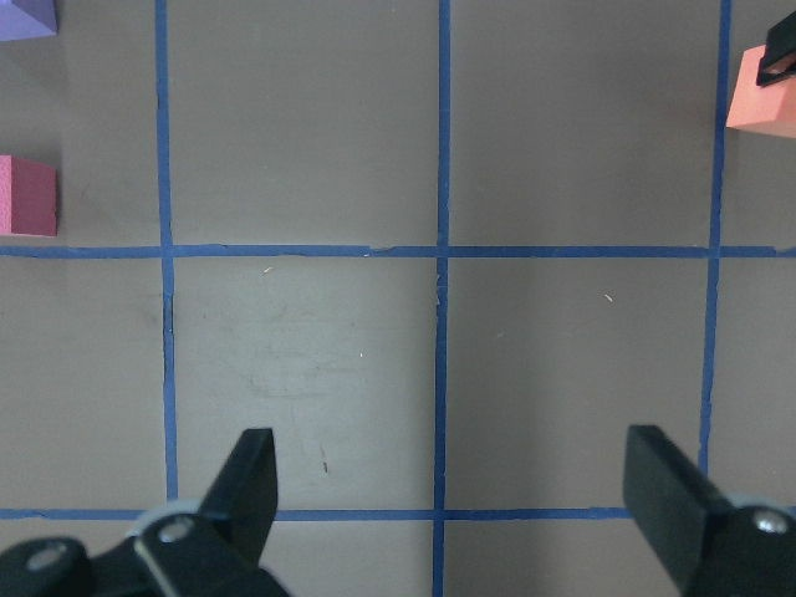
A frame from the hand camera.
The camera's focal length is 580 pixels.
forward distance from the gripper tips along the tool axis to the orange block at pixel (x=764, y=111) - 29.6 centimetres
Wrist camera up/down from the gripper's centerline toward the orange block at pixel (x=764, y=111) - Up
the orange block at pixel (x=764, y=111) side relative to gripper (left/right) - Right
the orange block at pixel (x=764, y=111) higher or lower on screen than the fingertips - Higher
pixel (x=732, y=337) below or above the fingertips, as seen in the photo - Above
